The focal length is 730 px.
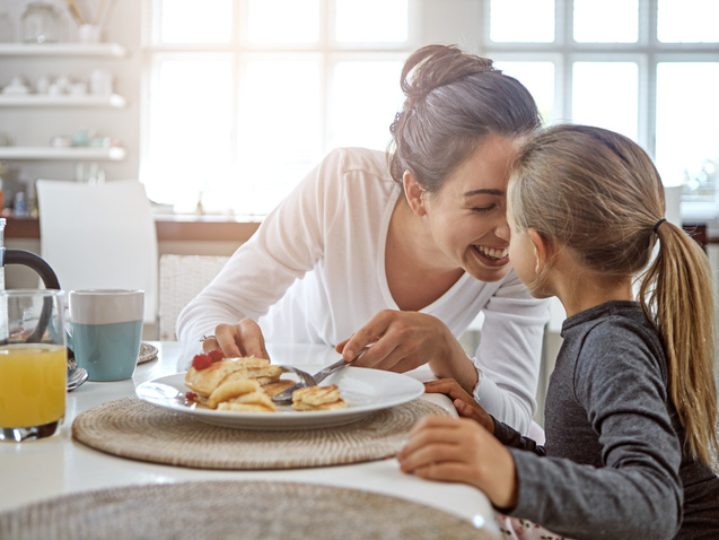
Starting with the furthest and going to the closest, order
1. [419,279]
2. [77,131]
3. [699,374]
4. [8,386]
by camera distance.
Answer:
1. [77,131]
2. [419,279]
3. [699,374]
4. [8,386]

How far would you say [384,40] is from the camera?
18.9 feet

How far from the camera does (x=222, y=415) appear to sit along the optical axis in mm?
660

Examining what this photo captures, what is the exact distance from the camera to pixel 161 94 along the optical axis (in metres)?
5.87

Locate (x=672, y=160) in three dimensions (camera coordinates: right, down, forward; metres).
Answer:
(2.42, -0.84, 5.70)

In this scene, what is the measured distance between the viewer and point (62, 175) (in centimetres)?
566

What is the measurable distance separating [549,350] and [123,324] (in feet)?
6.55

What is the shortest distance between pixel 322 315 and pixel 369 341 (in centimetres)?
63

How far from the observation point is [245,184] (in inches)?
229

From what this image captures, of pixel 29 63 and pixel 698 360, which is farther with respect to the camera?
pixel 29 63

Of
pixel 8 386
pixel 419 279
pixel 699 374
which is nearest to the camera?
pixel 8 386

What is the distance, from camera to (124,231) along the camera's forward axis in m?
2.52

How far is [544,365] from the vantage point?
8.49ft

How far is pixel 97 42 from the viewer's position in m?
5.49

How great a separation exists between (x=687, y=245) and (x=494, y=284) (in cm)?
60

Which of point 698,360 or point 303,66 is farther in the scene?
point 303,66

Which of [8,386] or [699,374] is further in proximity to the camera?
[699,374]

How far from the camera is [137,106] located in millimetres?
5632

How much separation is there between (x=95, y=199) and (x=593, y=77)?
4312 mm

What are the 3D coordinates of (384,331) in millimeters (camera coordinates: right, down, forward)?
(35, 87, 1044)

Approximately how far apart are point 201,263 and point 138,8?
4.42m

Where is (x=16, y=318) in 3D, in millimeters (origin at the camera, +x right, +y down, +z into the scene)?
(-320, 45, 683)

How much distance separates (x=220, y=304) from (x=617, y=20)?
5195 millimetres
